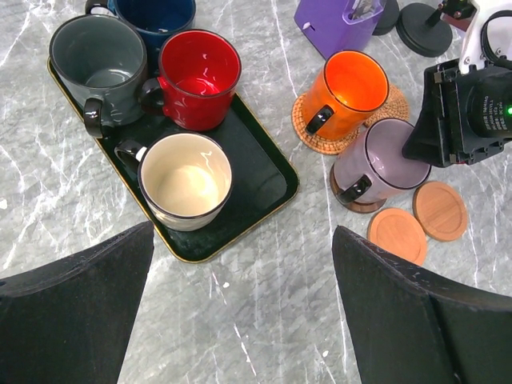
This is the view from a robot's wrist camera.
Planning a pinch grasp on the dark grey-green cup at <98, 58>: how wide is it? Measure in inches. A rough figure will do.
3 inches
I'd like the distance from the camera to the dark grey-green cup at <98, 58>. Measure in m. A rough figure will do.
0.37 metres
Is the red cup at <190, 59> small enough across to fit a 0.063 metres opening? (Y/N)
N
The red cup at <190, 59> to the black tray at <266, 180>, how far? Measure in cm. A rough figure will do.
17 centimetres
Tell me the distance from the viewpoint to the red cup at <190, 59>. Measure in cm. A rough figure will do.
37 centimetres
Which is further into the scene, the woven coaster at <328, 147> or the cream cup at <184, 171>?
the woven coaster
